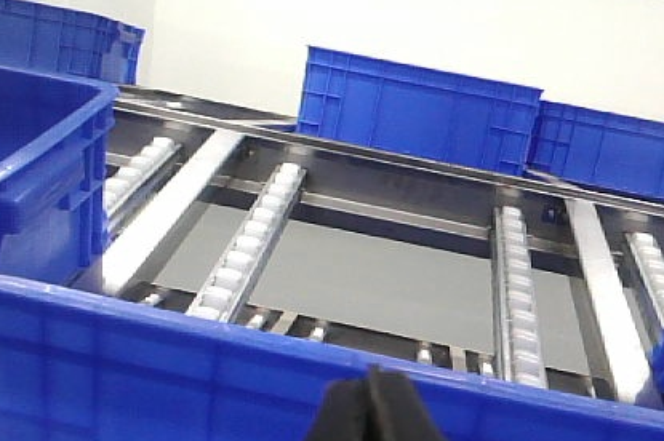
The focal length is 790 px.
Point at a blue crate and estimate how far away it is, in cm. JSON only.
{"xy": [370, 103], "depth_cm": 141.8}
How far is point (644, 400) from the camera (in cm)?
66.6
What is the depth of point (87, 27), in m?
1.823
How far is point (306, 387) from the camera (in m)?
0.408
